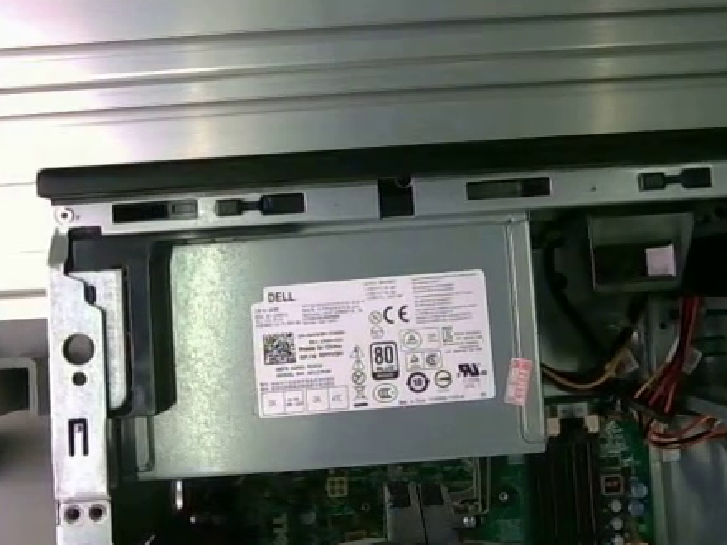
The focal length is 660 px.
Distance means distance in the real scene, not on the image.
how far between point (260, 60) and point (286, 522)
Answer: about 0.260 meters
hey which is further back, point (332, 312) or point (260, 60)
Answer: point (260, 60)
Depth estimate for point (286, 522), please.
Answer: about 0.351 meters
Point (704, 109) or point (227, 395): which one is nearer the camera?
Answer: point (227, 395)
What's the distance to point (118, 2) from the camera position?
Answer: about 0.382 meters
